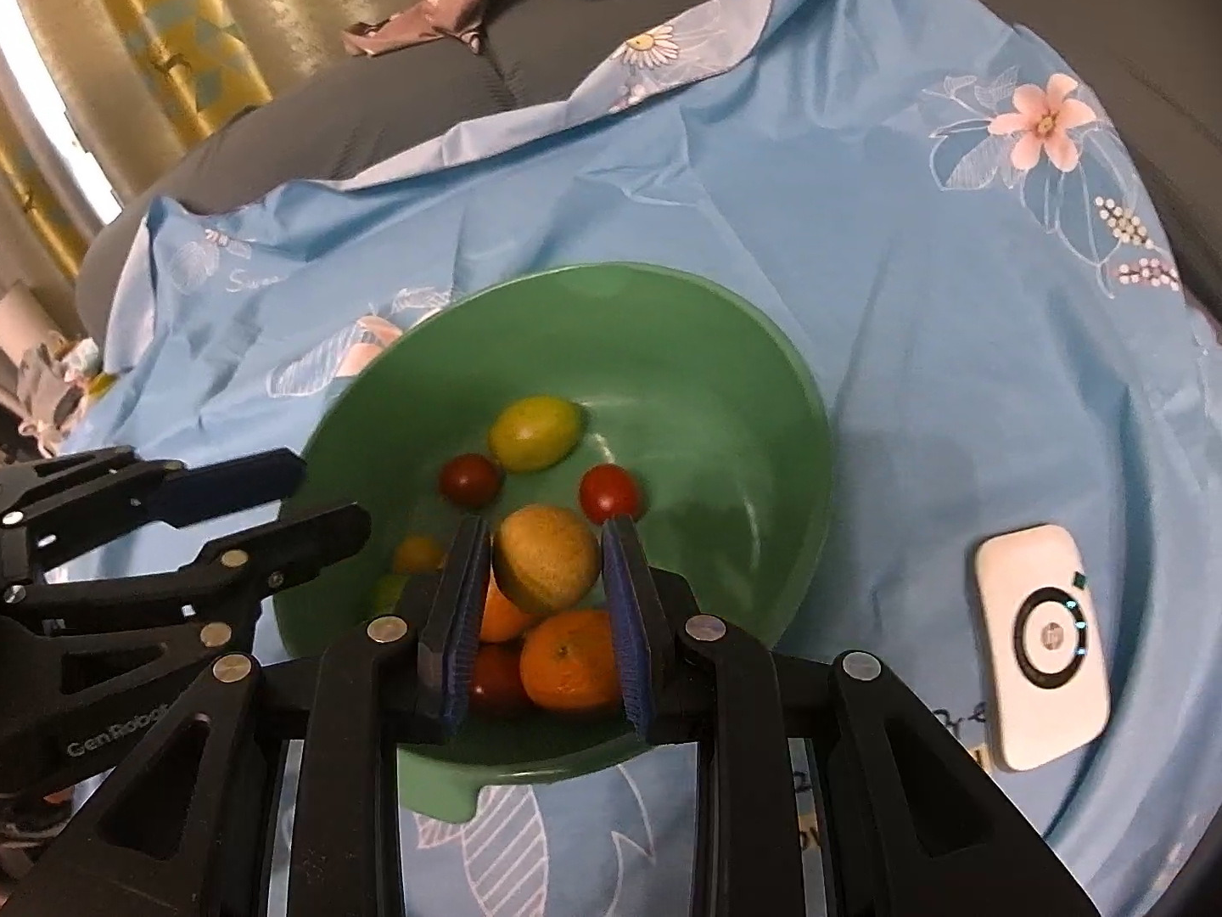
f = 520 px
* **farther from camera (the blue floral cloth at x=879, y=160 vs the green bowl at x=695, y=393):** blue floral cloth
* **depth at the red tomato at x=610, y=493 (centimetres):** 21.3
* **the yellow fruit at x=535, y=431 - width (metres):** 0.044
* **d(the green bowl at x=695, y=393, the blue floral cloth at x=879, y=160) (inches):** 13.2
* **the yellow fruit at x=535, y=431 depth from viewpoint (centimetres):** 24.3
